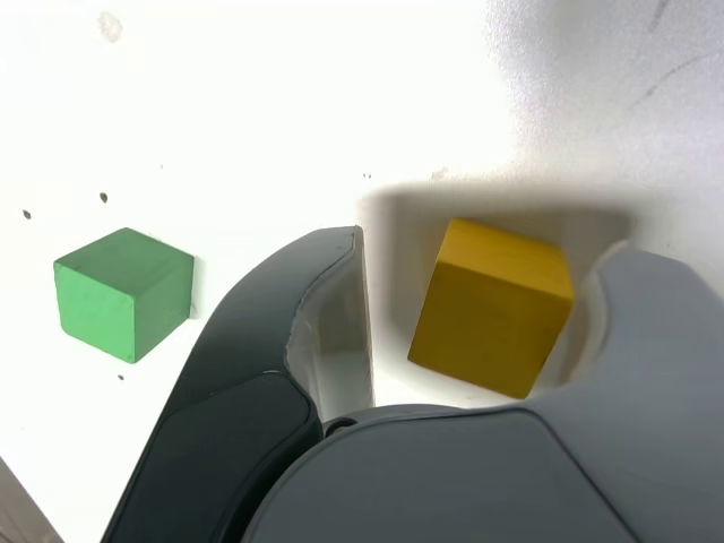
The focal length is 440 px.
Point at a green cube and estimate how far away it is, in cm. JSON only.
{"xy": [125, 294], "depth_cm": 17.6}
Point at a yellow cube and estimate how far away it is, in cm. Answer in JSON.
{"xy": [497, 311], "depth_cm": 13.1}
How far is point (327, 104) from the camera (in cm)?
15.7
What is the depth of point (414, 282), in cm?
17.8
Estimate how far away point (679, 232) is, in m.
0.140
